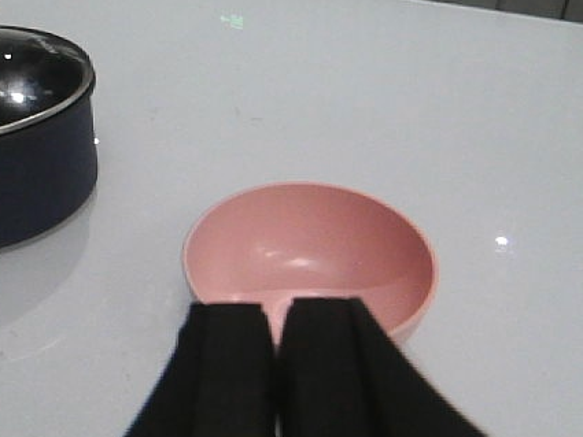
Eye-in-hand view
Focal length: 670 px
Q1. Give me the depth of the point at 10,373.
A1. Close to 0.359m.

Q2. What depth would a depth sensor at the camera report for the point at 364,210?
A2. Close to 0.409m.

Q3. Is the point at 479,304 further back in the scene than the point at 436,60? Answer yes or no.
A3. No.

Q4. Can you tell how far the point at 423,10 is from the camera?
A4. It's roughly 0.845m from the lens.

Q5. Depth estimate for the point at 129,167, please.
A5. Depth: 0.518m.

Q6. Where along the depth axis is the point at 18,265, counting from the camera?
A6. Estimated at 0.426m.

